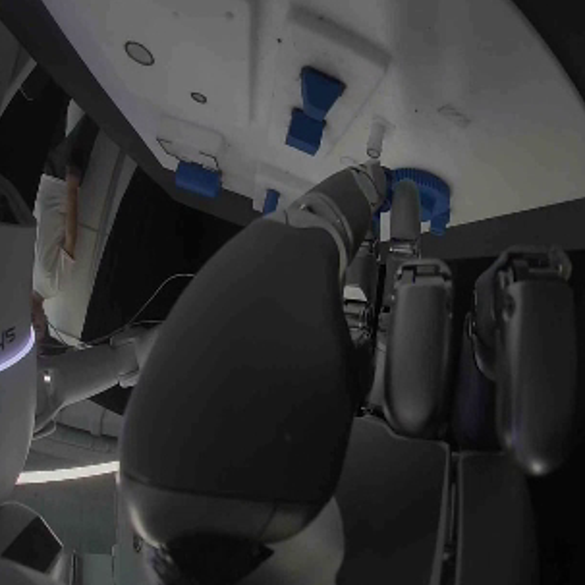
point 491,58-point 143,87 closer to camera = point 491,58
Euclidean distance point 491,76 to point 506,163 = 6cm
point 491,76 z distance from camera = 7cm
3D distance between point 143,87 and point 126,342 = 56cm
